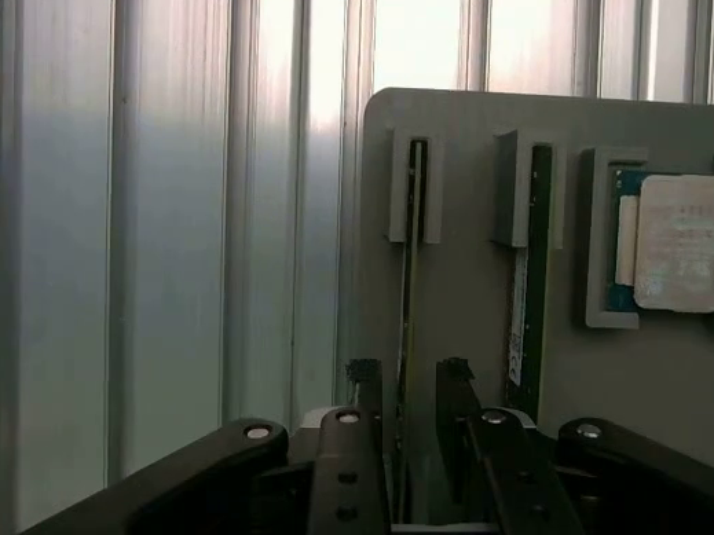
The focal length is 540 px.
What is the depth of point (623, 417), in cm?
18.3
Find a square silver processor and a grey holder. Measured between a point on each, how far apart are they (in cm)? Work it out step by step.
Square silver processor: at (694, 241), depth: about 16.9 cm
Grey holder: at (472, 341), depth: about 18.1 cm
Difference in the image plane: about 7.6 cm
Depth difference = 18.1 - 16.9 = 1.2 cm
Total distance = sqrt(difference in the image plane^2 + depth difference^2) = sqrt(7.6^2 + 1.2^2) = 7.7 cm
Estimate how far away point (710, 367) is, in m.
0.184
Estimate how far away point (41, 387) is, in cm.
18.6
